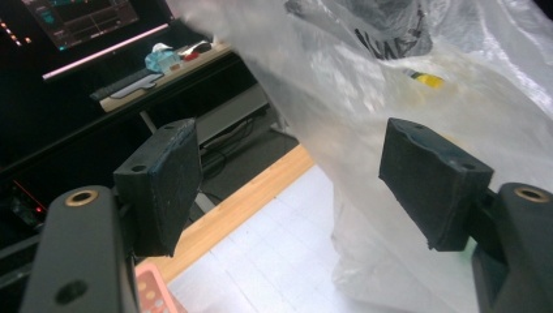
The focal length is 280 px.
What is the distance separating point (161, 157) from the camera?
0.080m

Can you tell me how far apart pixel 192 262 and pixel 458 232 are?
381mm

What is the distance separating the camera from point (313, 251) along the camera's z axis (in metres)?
0.334

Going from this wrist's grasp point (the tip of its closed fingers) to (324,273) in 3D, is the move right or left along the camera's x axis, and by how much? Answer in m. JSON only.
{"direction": "right", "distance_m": 0.046}

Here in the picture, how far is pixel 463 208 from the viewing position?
0.248 ft

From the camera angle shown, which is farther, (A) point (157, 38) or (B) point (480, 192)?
(A) point (157, 38)

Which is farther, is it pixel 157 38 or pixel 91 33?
pixel 157 38

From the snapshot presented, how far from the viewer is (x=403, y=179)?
0.099 metres

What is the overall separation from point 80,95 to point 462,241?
1696mm

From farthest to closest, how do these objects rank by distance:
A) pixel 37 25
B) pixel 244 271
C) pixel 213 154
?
1. pixel 213 154
2. pixel 37 25
3. pixel 244 271

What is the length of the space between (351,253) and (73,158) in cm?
164.4

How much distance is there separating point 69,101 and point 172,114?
0.483 meters

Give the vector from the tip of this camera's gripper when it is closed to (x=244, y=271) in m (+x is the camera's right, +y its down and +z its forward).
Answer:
(-0.044, 0.144, 0.234)

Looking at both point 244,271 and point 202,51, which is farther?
point 202,51

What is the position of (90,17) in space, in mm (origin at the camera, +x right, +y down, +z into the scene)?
(-804, -602, 1211)

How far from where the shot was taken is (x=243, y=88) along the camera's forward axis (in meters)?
1.786

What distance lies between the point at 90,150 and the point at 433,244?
171.6 centimetres

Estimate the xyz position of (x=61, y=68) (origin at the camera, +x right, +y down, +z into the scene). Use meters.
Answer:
(-0.915, -0.377, 1.194)

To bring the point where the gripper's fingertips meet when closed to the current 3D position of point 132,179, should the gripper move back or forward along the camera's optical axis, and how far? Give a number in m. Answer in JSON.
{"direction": "back", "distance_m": 0.035}

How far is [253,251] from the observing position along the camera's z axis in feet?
1.191

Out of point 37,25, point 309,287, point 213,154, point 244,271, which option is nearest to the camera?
point 309,287

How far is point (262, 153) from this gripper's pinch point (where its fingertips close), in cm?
173.1

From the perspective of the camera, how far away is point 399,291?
0.264m

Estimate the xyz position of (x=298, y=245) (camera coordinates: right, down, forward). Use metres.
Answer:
(0.026, 0.109, 0.347)

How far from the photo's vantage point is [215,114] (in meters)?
1.724

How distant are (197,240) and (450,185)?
1.358 feet

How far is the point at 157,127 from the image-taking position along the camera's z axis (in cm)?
152.5
